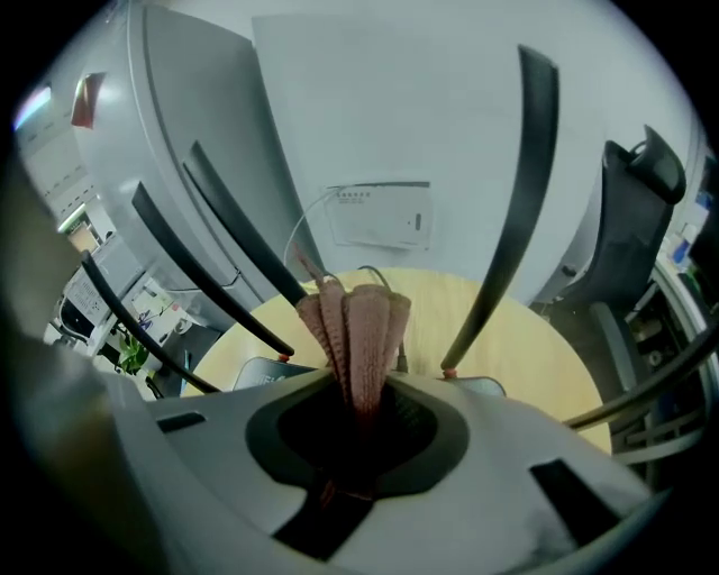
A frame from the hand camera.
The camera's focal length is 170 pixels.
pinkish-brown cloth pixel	(363, 327)
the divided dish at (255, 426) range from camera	Not in frame
